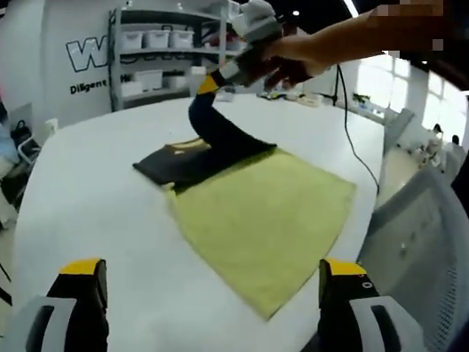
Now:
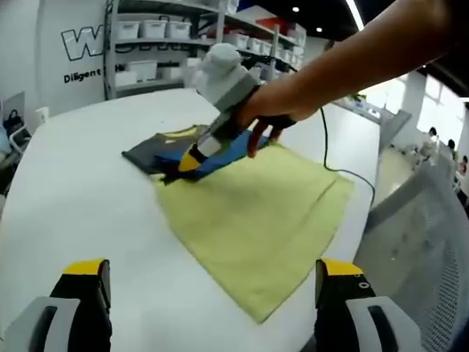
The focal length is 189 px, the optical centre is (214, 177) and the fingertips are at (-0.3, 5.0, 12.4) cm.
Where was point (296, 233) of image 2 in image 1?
[301, 234]
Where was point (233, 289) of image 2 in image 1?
[240, 288]
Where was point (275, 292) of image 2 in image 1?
[281, 290]
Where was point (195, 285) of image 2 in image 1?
[205, 286]
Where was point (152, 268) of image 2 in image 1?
[163, 271]
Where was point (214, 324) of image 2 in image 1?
[223, 321]
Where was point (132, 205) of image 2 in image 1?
[143, 214]
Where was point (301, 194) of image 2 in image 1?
[307, 196]
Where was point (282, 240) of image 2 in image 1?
[287, 241]
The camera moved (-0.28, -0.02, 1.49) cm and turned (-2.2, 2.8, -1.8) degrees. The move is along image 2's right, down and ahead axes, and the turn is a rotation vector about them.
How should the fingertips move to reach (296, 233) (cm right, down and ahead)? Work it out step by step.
Match in image 1: (301, 234)
Lens distortion: too large to triangulate
Estimated depth ≈ 23.3 cm
Right of the camera ≈ 11.2 cm
Down from the camera ≈ 7.7 cm
From the fingertips = (right, down, depth) − fingertips = (11.2, 7.7, 23.3) − (-0.3, 5.0, 12.4) = (11.5, 2.7, 10.9) cm
Between the fingers? no
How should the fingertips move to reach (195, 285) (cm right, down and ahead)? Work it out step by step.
Match in image 1: (205, 286)
Lens distortion: too large to triangulate
Estimated depth ≈ 16.9 cm
Right of the camera ≈ -1.9 cm
Down from the camera ≈ 11.0 cm
From the fingertips = (right, down, depth) − fingertips = (-1.9, 11.0, 16.9) − (-0.3, 5.0, 12.4) = (-1.6, 6.0, 4.5) cm
Between the fingers? no
